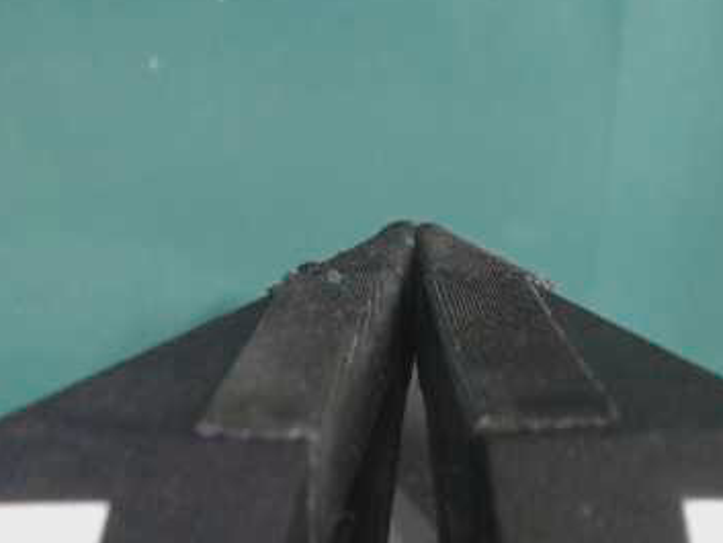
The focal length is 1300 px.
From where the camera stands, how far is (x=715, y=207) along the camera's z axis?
0.458m

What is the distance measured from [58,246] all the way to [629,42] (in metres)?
0.210

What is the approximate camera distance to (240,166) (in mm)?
451

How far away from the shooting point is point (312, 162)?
1.480 ft

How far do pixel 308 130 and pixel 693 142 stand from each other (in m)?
0.134

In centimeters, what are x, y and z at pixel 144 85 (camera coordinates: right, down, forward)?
(-7.4, -6.3, 44.3)

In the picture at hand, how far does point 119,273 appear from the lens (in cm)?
46.0

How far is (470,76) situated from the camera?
44.4cm

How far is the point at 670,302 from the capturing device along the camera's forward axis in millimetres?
466

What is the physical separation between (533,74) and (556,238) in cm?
5.9

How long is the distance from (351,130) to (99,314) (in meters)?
0.110

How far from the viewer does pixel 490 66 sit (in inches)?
17.47

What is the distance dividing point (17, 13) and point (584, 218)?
0.678ft

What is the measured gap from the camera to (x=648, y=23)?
0.441 metres

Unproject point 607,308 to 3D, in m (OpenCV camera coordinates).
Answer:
(0.088, 0.013, 0.467)

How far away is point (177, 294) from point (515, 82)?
0.139 meters

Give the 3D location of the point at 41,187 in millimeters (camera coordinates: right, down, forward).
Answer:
(-110, -29, 451)

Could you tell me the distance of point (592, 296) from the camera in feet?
1.526
